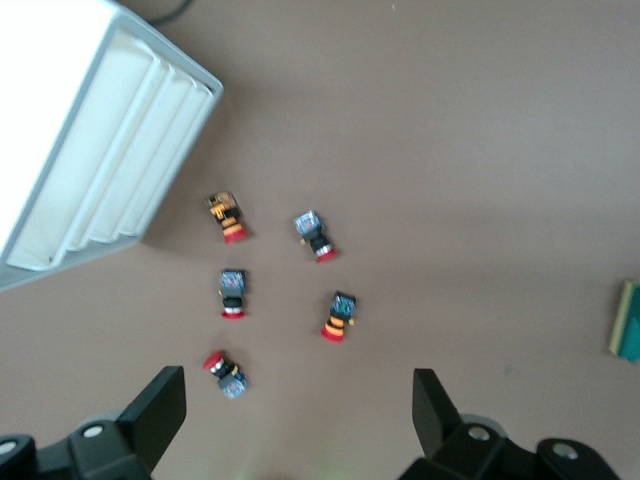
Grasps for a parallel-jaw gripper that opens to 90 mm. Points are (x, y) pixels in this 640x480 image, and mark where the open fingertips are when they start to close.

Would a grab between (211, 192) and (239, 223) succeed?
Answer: No

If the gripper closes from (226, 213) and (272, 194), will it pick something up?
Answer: No

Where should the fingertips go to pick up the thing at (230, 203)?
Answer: [[219, 189], [240, 242]]

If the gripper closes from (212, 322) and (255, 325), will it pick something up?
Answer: No

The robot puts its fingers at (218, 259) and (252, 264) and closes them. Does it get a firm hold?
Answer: No

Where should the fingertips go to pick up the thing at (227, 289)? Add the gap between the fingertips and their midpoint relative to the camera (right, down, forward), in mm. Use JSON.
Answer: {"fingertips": [[218, 291], [251, 293]], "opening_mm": 54, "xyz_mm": [-144, 78, 629]}

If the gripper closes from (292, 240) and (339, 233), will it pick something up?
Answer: Yes

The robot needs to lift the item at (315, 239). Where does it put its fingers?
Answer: [[300, 243], [329, 229]]

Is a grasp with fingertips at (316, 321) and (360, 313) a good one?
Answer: Yes

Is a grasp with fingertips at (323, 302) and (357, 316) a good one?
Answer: Yes

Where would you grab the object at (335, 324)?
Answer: [[322, 309], [355, 319]]

